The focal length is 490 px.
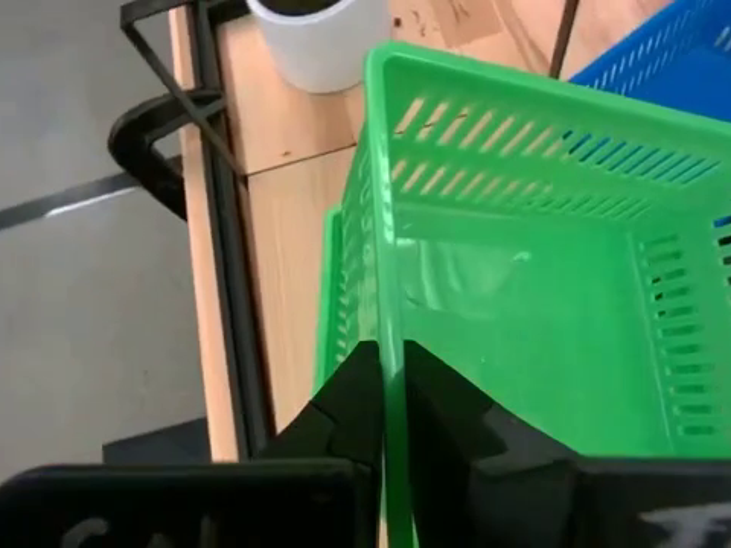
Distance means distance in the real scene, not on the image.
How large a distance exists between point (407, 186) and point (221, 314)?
0.673 feet

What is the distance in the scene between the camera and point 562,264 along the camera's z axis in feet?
0.675

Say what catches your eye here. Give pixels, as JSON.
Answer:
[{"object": "green basket", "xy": [331, 303]}]

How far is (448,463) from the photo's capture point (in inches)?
2.60

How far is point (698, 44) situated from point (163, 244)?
1.270 meters

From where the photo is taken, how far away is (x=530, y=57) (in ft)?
1.220

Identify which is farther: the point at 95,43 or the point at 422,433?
the point at 95,43

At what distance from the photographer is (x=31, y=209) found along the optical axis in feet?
4.820

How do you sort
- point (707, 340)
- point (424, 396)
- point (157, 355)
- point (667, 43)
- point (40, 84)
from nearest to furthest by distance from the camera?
1. point (424, 396)
2. point (707, 340)
3. point (667, 43)
4. point (157, 355)
5. point (40, 84)

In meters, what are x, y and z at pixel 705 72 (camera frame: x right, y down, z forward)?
(0.226, -0.134, 0.340)

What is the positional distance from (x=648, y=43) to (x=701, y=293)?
0.632ft

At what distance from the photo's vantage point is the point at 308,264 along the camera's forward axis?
0.307m

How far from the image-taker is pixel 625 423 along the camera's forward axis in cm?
19.6

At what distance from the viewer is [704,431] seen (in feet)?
0.636

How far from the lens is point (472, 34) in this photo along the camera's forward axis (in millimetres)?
391

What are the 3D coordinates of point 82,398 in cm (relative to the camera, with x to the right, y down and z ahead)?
(-73.4, 32.2, 122.8)

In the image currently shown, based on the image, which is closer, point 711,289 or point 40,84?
point 711,289

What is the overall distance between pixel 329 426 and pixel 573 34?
39.5cm
